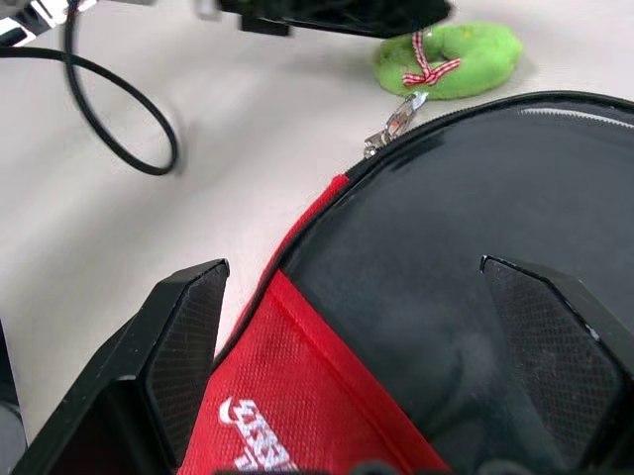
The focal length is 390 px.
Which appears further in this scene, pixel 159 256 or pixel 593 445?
pixel 159 256

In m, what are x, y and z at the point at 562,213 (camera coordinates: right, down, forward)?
(0.107, -0.010, 0.166)

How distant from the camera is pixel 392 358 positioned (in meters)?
0.149

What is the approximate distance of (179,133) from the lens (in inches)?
10.57

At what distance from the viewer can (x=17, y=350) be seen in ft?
0.660

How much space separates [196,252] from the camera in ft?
0.690

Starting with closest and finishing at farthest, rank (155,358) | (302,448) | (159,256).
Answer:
(155,358) < (302,448) < (159,256)

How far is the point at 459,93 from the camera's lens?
0.755 ft

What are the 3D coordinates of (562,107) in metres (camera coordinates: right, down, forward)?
(0.125, -0.065, 0.194)

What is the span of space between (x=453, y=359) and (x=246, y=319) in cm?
8.2

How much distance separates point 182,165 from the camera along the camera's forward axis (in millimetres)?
250

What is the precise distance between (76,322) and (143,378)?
176mm

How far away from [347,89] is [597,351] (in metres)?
0.230

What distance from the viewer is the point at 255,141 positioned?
249 millimetres

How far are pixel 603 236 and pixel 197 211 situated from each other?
198mm

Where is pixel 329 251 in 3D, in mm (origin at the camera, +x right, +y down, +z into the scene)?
(8, 7, 178)

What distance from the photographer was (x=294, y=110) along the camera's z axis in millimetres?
258

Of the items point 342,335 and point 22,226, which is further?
point 22,226

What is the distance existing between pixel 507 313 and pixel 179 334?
0.075 meters

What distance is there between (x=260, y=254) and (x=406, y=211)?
7.6 centimetres

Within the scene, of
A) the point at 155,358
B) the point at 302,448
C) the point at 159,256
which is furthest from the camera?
the point at 159,256

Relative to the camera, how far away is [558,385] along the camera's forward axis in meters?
0.073

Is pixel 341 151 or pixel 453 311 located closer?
pixel 453 311
